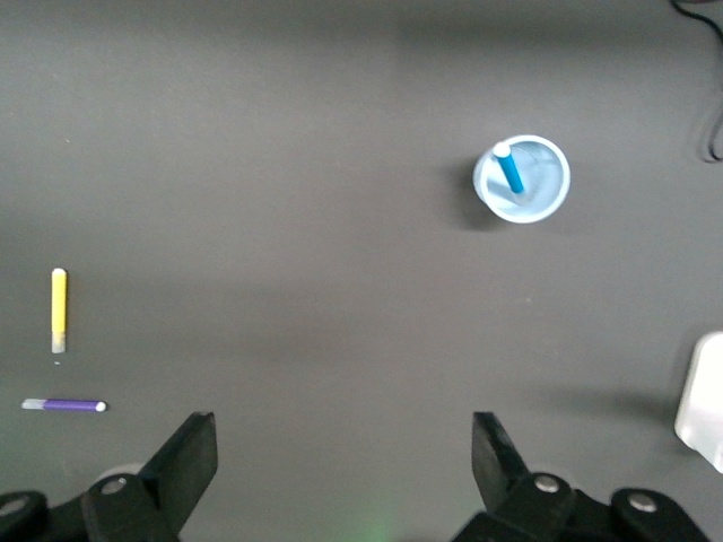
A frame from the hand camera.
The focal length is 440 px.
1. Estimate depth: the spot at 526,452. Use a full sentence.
In this image, the depth of the spot at 526,452 is roughly 63.2 cm.
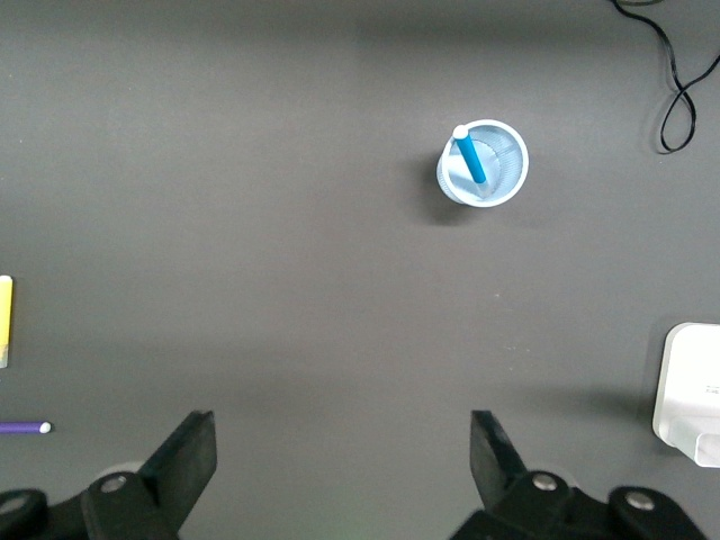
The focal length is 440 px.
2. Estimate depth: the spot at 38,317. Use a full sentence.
In this image, the depth of the spot at 38,317 is roughly 60.4 cm.
